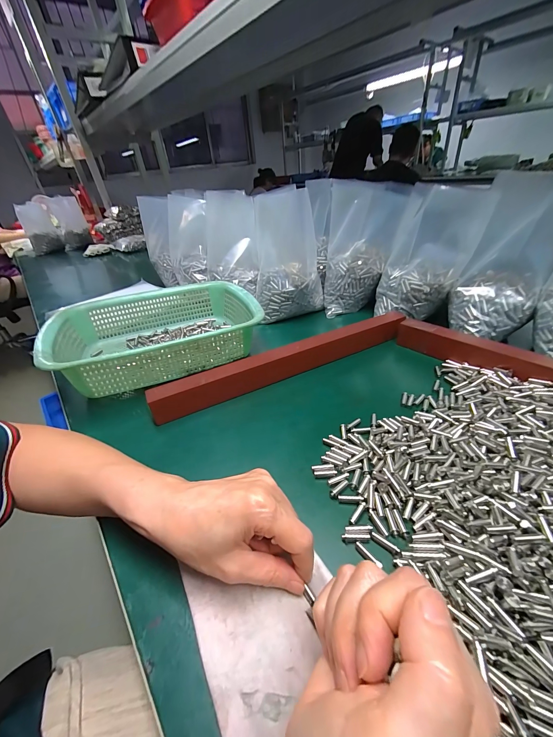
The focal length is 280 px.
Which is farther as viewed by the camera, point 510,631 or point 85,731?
point 85,731

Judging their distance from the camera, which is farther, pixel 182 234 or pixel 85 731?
pixel 182 234

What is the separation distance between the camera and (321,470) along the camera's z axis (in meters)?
0.27

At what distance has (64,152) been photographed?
1345 millimetres

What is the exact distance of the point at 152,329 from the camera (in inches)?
21.02

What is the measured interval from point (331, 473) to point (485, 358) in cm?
26.5

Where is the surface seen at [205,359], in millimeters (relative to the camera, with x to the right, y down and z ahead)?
(-103, -14, 407)

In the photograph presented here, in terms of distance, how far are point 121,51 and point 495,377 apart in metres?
1.07

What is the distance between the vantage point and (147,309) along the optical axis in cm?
51.8

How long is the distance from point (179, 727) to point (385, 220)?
595 mm

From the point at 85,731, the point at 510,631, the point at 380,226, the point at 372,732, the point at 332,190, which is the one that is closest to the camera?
the point at 372,732

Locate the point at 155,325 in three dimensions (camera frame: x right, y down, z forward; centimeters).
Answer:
(-22.9, -8.2, 53.5)

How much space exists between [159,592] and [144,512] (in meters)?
0.06

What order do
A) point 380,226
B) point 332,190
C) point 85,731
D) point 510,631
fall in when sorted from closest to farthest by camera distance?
1. point 510,631
2. point 85,731
3. point 380,226
4. point 332,190

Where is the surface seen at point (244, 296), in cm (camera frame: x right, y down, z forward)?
(-5.6, -12.5, 48.8)

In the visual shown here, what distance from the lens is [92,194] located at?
1431 mm

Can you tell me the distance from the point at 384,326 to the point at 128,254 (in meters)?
1.24

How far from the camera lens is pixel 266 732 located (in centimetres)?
14.3

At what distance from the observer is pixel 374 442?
283 mm

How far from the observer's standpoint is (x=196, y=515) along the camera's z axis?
181mm

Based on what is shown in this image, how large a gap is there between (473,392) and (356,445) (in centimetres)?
16.9

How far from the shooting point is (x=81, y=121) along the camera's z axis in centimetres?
110.5

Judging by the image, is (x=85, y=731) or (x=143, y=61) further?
(x=143, y=61)
